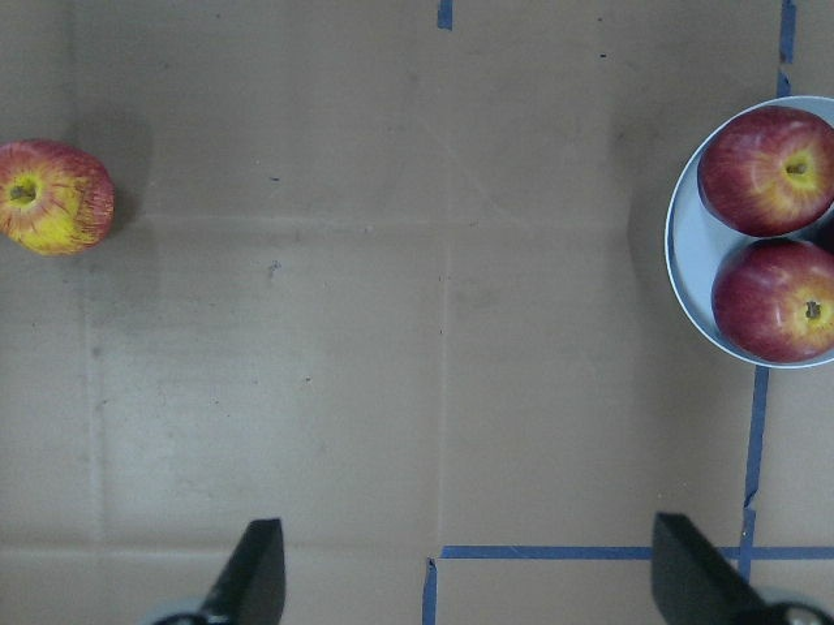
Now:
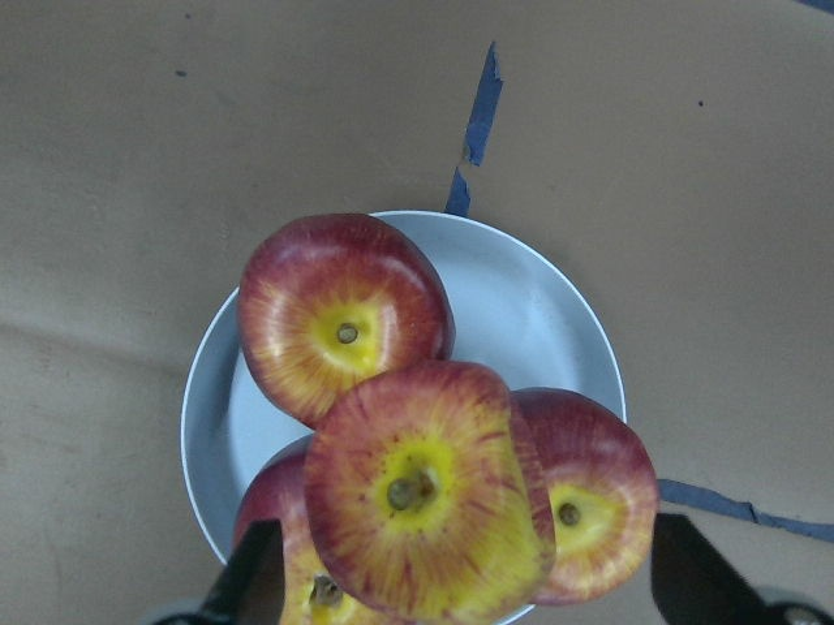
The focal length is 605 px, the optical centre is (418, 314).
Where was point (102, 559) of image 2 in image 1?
[617, 360]
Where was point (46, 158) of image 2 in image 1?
[537, 129]
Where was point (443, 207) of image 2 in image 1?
[775, 93]
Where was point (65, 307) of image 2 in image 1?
[566, 216]
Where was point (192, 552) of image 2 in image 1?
[668, 344]
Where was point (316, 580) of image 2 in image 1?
[807, 304]
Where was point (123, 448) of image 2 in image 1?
[616, 292]
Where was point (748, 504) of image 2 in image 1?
out of view
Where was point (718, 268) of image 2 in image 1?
out of view
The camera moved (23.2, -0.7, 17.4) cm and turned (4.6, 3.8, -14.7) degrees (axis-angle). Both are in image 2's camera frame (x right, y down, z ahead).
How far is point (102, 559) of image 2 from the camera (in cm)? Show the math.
Same point in image 1: (617, 360)
Lens distortion: small
Without the rotation = (617, 360) rotated by (-4.6, -3.8, 14.7) degrees = (552, 451)
Shift in x = 552 - 102 = 450 px
Pixels from centre = 552 - 418 = 134 px
Depth = (focal length × move right - pixels from centre × move ahead) / shift = (605 × 23.2 - 134 × 17.4) / 450 = (14036 - 2331.6) / 450 = 11704.4 / 450 = 26.0 cm
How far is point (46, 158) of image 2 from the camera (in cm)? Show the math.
Same point in image 1: (537, 129)
Lens distortion: small
Without the rotation = (537, 129) rotated by (-4.6, -3.8, 14.7) degrees = (530, 212)
Shift in x = 530 - 46 = 484 px
Pixels from centre = 530 - 418 = 112 px
Depth = (focal length × move right - pixels from centre × move ahead) / shift = (605 × 23.2 - 112 × 17.4) / 484 = (14036 - 1948.8) / 484 = 12087.2 / 484 = 25.0 cm
